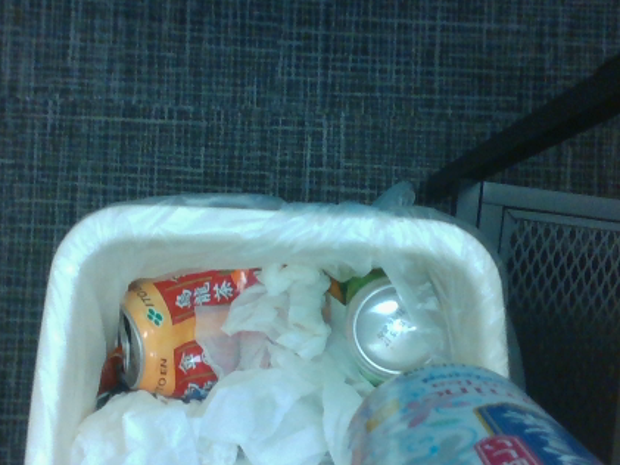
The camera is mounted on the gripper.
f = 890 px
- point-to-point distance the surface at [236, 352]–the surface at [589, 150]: 0.42 m
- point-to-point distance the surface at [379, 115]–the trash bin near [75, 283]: 0.40 m
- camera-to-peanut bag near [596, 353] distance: not in this picture
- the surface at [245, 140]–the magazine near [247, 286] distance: not in frame
